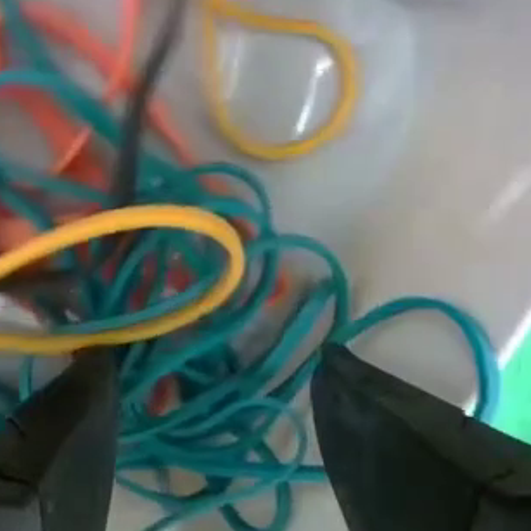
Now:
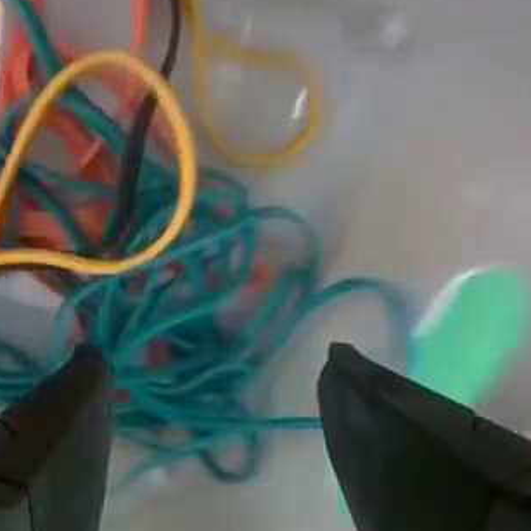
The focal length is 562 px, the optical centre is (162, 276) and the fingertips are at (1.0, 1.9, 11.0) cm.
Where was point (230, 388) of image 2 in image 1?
[252, 426]
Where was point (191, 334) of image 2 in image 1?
[203, 366]
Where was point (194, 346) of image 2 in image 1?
[208, 379]
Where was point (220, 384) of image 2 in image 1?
[240, 422]
